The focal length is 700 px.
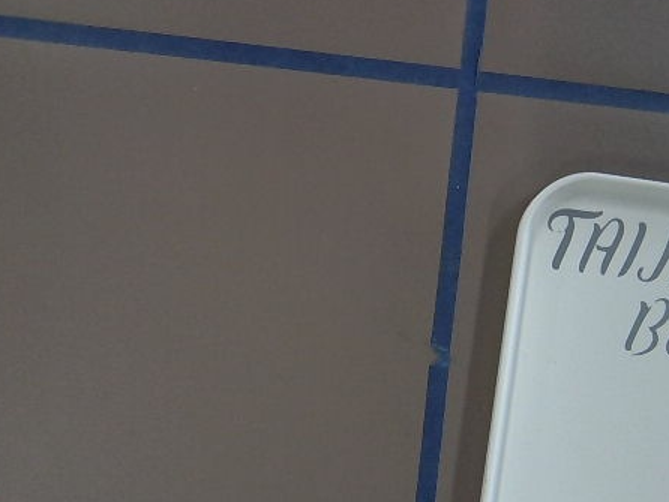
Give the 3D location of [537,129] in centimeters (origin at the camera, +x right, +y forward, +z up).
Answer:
(10.0, 34.4, 6.0)

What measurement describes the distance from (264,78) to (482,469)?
0.220m

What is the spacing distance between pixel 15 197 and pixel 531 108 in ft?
0.825

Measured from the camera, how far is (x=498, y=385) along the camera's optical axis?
340 mm

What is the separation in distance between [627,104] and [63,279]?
28.8cm

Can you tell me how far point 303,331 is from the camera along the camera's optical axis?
13.38 inches

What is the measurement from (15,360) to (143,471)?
8.1 centimetres

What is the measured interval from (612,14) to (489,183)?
0.339ft

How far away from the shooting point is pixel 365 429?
342mm

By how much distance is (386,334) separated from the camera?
0.342 metres

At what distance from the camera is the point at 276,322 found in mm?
339

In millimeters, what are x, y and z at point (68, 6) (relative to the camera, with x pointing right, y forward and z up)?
(-125, 331, 115)

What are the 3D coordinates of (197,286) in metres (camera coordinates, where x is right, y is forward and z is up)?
(-0.066, 0.337, -0.017)

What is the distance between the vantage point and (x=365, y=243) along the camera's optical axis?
1.117ft

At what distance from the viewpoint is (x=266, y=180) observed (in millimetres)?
337

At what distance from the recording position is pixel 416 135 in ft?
1.119

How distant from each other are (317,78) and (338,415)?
164mm

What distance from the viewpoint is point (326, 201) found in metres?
0.339
